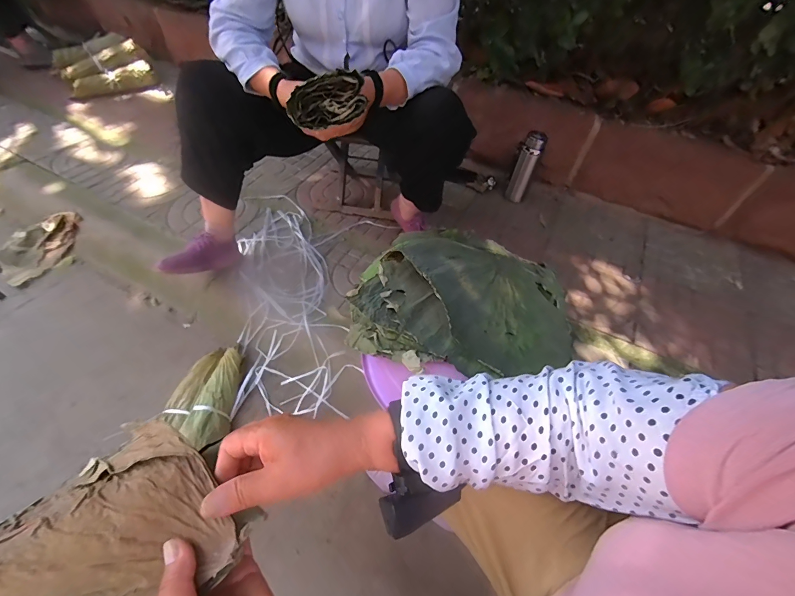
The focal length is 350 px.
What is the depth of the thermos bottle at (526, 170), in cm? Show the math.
Edge pixels: (539, 130), (507, 200)
Physical span ≈ 26.6 cm
Span in the image = √((539 - 507)² + (200 - 130)²) = 77 px
Depth = focal length · physical span / span in the image = 350 · 26.6 / 77 = 120.9 cm
